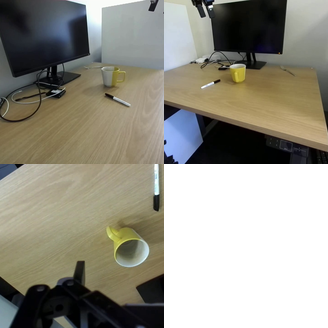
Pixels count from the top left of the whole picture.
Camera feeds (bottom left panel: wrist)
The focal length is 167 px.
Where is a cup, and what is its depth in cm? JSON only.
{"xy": [123, 234], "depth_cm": 47.9}
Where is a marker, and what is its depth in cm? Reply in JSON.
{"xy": [156, 186], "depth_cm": 47.4}
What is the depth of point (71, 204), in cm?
48.7
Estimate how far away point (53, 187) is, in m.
0.457
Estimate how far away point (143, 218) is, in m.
0.530
